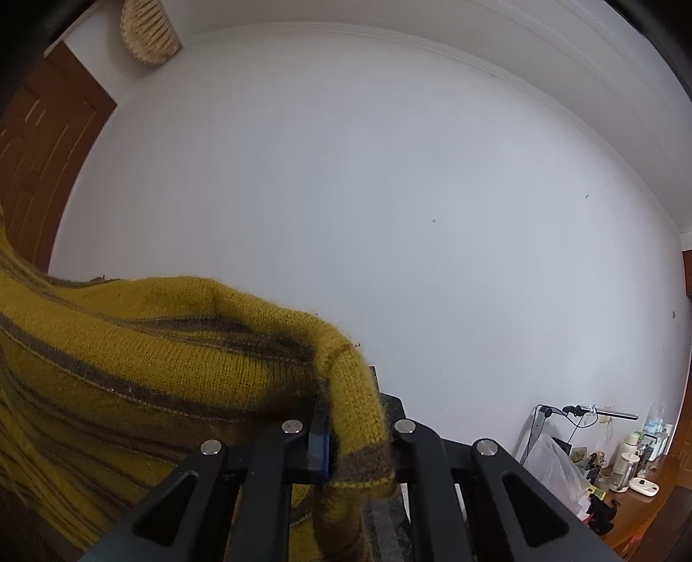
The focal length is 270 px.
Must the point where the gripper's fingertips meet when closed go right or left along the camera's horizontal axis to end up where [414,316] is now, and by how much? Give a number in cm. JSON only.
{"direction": "right", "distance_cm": 19.4}

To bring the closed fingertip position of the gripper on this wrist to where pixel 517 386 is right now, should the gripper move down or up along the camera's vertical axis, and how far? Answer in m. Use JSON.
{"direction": "down", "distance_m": 0.279}

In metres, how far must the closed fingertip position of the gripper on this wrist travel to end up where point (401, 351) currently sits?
0.654

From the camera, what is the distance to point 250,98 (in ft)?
2.570

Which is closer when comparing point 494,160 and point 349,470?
point 349,470

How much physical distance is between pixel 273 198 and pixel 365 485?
2.660 feet

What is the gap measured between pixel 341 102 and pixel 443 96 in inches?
17.33

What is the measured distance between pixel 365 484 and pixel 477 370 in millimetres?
866

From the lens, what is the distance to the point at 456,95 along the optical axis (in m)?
0.831

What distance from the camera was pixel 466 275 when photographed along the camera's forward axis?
0.794 m

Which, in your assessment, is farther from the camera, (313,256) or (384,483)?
(313,256)

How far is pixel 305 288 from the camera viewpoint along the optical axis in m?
0.738

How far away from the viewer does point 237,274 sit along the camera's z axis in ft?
2.362

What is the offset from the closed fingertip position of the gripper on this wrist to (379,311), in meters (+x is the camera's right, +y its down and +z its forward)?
(0.089, -0.012, 0.624)

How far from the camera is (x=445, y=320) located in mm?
776

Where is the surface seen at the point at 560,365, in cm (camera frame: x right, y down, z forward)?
(90.6, 27.1, 85.1)

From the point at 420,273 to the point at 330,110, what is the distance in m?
0.676

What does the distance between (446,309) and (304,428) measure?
2.517 feet

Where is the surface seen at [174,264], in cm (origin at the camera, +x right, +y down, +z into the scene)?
(-53.7, -11.8, 70.0)

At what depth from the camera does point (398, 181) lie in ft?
2.580

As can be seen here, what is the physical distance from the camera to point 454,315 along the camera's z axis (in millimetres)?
782

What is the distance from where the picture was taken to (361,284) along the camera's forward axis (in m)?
0.753

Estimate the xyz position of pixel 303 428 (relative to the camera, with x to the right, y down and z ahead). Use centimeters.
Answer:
(-1.4, 4.1, 8.0)

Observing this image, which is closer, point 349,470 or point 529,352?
point 349,470

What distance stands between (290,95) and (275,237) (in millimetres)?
615
